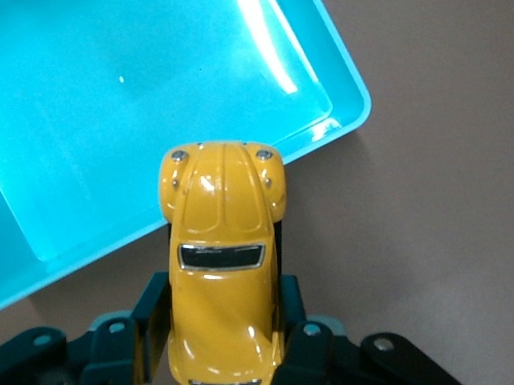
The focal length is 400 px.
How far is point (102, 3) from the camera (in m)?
0.334
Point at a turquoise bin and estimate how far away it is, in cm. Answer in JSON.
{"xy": [92, 41], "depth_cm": 33.8}
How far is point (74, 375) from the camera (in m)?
0.105
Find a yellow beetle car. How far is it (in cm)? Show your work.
Pixel: (221, 188)
Edge pixels: (169, 272), (279, 272)
Apparent size = 279 − 169 = 110 px
Real size ≈ 4.1 cm
Depth = focal length × real size / apparent size = 400 × 4.1 / 110 = 14.9 cm
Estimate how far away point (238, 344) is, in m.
0.143
